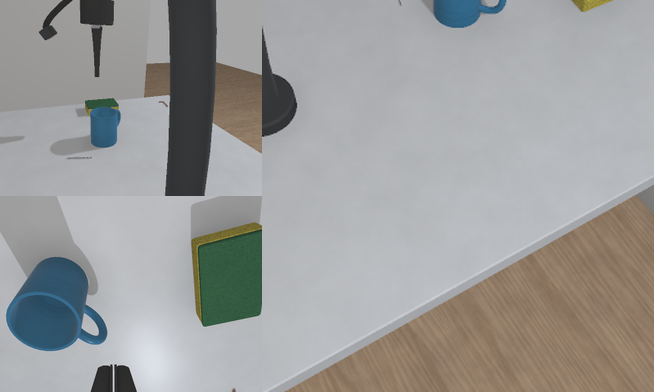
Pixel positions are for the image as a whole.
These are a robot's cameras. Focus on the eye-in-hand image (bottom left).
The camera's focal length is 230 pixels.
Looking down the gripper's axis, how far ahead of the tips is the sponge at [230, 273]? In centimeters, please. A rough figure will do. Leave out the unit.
13
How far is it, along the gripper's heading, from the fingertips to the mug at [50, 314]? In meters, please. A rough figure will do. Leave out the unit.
0.13
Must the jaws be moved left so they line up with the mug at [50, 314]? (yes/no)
Yes
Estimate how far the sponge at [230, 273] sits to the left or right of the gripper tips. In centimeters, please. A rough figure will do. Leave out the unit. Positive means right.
+12
